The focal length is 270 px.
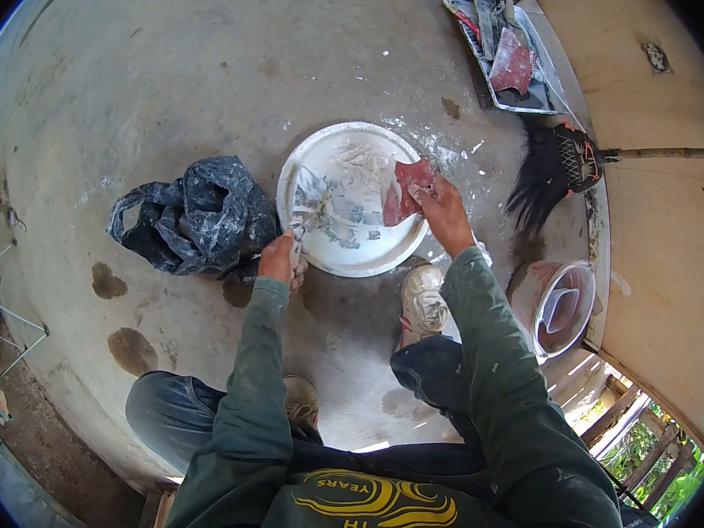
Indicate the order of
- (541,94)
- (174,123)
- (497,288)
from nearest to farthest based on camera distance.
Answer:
(497,288)
(174,123)
(541,94)

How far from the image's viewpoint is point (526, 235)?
584 mm

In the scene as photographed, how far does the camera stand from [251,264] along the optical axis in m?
0.487

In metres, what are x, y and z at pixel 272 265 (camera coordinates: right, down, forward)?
(-0.113, 0.002, 0.374)

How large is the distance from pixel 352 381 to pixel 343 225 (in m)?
0.368

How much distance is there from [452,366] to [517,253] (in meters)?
0.358

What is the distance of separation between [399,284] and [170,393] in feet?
1.549

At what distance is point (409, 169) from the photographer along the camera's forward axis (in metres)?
0.414

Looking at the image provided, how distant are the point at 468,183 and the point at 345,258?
1.026 ft

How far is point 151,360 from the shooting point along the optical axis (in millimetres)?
539

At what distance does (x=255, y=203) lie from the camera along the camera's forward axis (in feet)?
1.458

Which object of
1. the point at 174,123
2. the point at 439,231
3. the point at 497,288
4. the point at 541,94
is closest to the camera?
the point at 497,288

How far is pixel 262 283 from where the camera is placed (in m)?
0.376

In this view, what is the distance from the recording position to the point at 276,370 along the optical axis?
35.1 cm

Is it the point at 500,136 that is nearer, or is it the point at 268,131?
the point at 268,131

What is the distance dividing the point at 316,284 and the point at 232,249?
191 millimetres

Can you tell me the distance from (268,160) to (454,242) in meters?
0.365

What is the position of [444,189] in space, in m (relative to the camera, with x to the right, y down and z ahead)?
(0.139, -0.112, 0.381)

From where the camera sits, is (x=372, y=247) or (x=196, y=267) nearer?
(x=196, y=267)

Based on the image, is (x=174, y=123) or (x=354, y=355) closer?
(x=174, y=123)

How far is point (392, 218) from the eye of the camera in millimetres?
459

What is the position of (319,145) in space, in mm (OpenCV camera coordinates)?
(-60, -225, 477)

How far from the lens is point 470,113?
0.495 meters
